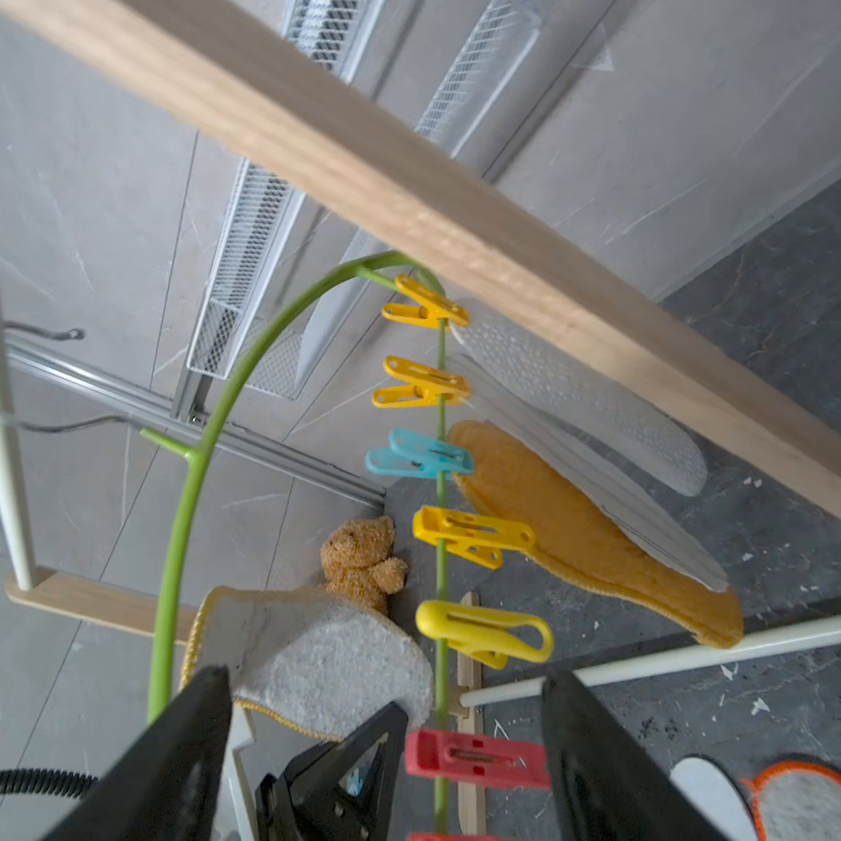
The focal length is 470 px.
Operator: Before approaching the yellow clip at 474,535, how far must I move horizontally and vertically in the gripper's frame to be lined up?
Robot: Right by 3.6 centimetres, down by 5.1 centimetres
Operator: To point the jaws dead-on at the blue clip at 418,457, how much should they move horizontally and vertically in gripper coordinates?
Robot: Right by 1.1 centimetres, down by 2.7 centimetres
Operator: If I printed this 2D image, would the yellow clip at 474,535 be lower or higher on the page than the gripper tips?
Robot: Higher
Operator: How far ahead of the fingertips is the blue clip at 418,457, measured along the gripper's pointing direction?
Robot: 13.2 centimetres
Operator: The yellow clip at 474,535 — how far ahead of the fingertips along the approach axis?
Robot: 10.7 centimetres
